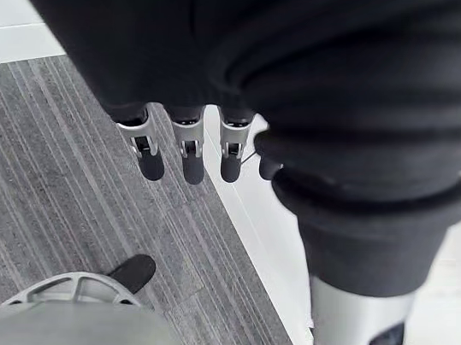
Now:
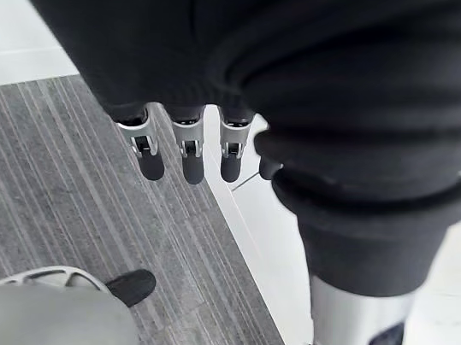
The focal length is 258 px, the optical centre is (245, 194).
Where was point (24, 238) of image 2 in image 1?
[18, 222]
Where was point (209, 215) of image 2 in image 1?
[207, 200]
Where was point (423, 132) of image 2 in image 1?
on the gripper
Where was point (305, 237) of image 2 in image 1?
on the gripper
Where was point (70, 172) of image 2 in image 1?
[64, 154]
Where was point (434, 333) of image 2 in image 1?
[436, 312]
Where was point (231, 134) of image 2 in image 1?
on the gripper
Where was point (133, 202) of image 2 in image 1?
[130, 186]
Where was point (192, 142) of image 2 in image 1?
on the gripper
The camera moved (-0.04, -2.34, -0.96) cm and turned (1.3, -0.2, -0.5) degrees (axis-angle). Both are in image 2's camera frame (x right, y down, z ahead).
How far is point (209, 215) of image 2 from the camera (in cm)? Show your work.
Same point in image 1: (207, 200)
Lens distortion: small
Corrected for the turn = (207, 200) rotated by (-1.3, 0.2, 0.5) degrees = (208, 206)
Shift in y = 206 - 215 = -9 px, too small to triangulate
Depth by eye: about 60.0 cm
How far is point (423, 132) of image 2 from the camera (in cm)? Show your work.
Same point in image 1: it moves with the camera, so can't triangulate
Depth by eye: about 4.5 cm
